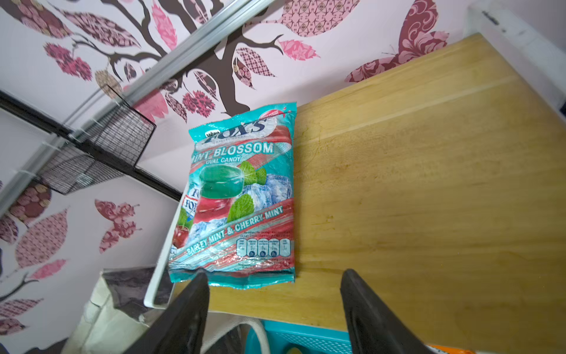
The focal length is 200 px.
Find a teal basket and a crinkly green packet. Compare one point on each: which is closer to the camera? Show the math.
Teal basket: pixel (315, 341), depth ≈ 32.7 cm
Crinkly green packet: pixel (233, 239), depth ≈ 15.5 cm
Depths: 15.5 < 32.7
Closer: crinkly green packet
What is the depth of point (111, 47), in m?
0.418
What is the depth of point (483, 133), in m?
0.123
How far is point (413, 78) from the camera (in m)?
0.171
